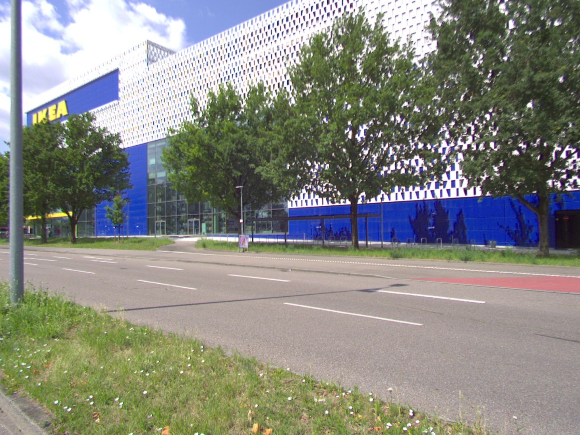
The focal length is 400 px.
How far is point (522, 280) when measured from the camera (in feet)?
43.1

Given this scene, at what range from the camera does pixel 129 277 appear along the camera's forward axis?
13.4 metres

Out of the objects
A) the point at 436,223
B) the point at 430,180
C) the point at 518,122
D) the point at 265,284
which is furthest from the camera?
the point at 436,223

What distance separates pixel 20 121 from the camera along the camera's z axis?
6.39 metres

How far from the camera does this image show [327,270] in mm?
16572

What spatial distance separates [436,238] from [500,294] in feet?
91.6

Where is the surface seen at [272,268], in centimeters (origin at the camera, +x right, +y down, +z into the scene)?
(-82, 228, 1818)

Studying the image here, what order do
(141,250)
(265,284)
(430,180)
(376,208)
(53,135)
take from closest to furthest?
(265,284) → (430,180) → (141,250) → (376,208) → (53,135)

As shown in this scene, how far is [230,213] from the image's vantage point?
118 feet

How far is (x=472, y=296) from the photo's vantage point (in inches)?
400

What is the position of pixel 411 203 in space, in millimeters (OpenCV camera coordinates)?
(11799, -1278, 38835)

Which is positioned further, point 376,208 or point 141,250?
point 376,208

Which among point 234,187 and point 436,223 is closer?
point 234,187

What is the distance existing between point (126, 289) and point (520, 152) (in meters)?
21.1

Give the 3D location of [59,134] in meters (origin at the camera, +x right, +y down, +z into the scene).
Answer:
(-26.10, -9.14, 44.35)

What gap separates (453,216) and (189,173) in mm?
23716

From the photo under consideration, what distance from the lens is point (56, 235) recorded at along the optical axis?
6433cm

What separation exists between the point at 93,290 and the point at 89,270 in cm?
692

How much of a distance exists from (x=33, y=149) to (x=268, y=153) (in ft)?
81.7

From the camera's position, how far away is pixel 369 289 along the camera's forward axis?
1131 cm

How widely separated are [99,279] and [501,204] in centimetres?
3257

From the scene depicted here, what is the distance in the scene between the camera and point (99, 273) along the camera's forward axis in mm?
14651

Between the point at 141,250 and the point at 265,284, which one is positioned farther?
the point at 141,250
